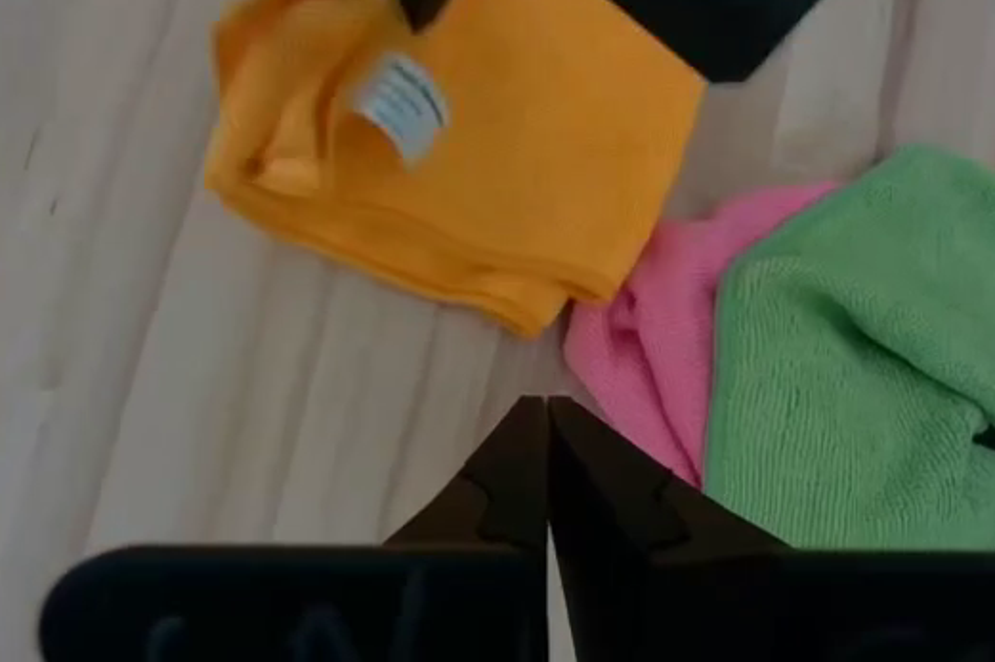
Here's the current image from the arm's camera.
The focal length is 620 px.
In which lateral direction, left or right, does the pink towel at [636, 348] sit relative to the gripper?
A: right B: left
A
How much more must the gripper move forward for its fingers to be level with the pink towel at [636, 348]?
A: 10 centimeters B: 19 centimeters C: 37 centimeters D: 5 centimeters
A
How much should the hand move in the plane normal to the approach direction to point right at the white label?
A: right 4 centimeters, then up 5 centimeters B: left 4 centimeters, then up 5 centimeters C: right 4 centimeters, then down 5 centimeters D: left 4 centimeters, then down 5 centimeters
B
Need to know: does aligning with the orange towel at [487, 201] require a leftward move of the jaws?
A: No B: Yes
B
Does the green towel at [908, 439] lie on the left-hand or right-hand side of the gripper?
A: right B: left
A
How far must I push the gripper forward so the fingertips line up with the orange towel at [487, 201]?
A: 11 centimeters B: 31 centimeters C: 18 centimeters D: 52 centimeters
A
What distance along the pointing axis separates the jaws from the white label?
A: 8 centimeters B: 4 centimeters
A
How far to go forward till I'm level with the green towel at [908, 439]?
A: 5 centimeters B: 8 centimeters C: 14 centimeters
B
